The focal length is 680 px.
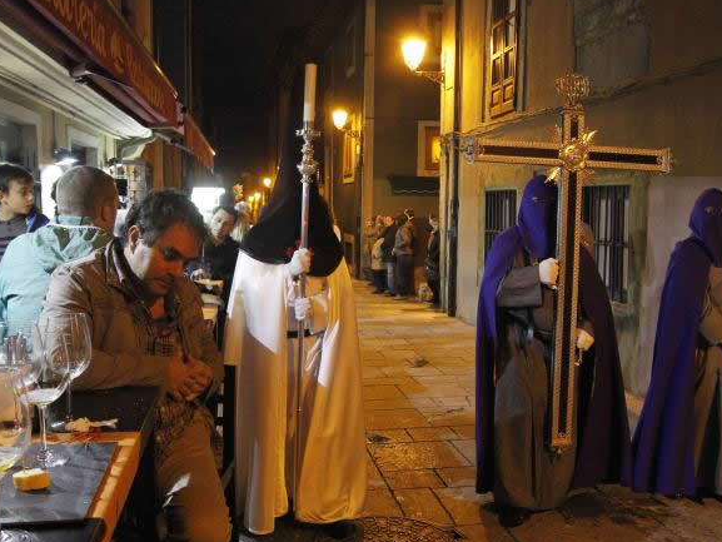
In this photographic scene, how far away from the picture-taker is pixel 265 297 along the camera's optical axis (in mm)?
3732

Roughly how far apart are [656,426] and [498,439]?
3.60 feet

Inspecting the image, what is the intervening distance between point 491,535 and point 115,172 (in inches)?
304

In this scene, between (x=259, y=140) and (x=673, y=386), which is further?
(x=259, y=140)

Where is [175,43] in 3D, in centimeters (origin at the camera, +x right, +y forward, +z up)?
(-443, 1614, 544)

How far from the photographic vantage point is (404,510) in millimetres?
4245

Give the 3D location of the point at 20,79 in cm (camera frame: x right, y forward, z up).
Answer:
(-326, 640, 183)

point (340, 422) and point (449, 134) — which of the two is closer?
point (340, 422)

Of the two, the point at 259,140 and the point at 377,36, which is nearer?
the point at 377,36

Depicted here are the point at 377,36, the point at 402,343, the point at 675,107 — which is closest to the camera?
the point at 675,107

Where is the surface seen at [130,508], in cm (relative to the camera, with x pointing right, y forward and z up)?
(-90, 262, -93)

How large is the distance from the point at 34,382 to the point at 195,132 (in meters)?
9.71

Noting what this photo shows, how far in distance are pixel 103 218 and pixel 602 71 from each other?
579cm

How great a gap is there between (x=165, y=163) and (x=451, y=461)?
1547cm

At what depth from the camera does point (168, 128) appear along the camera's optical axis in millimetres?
8551

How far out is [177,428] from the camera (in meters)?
2.83

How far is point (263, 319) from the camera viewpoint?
3734 millimetres

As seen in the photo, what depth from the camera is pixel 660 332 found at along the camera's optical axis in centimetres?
448

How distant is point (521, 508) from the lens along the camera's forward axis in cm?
406

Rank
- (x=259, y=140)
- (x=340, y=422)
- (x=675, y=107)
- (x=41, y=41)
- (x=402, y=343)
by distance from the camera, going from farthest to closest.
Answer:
(x=259, y=140) > (x=402, y=343) > (x=675, y=107) > (x=41, y=41) > (x=340, y=422)

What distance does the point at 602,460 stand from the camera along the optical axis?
169 inches

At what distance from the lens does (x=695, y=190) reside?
20.1ft

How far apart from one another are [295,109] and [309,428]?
181cm
